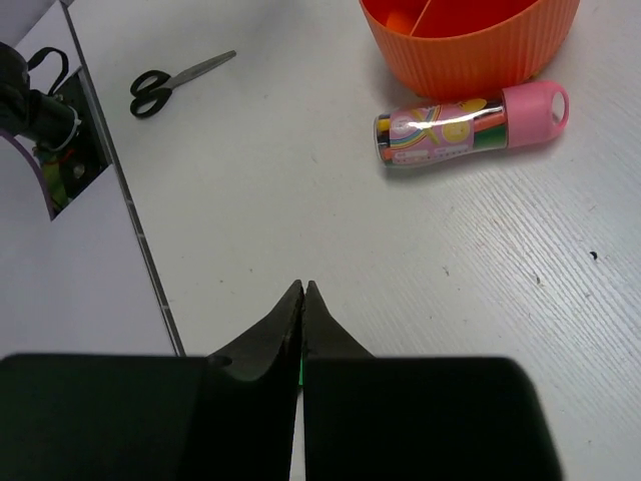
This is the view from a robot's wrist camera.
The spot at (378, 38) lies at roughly 287 millimeters from the camera.
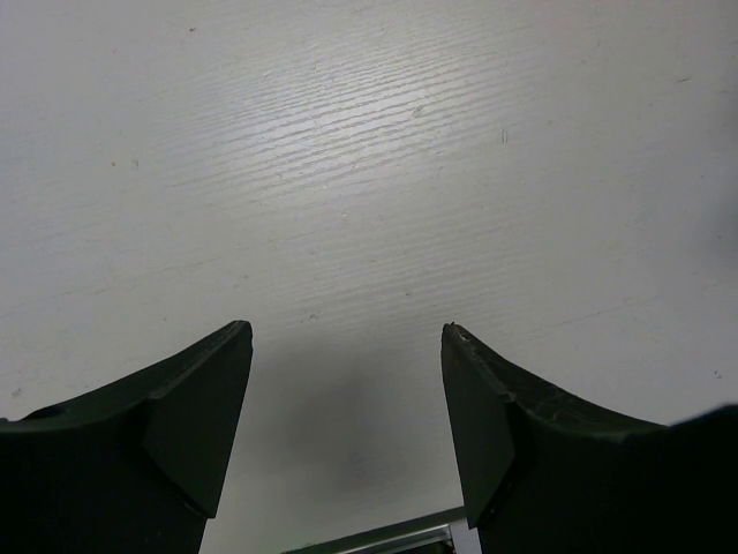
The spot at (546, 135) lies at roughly 244 millimeters from the camera.
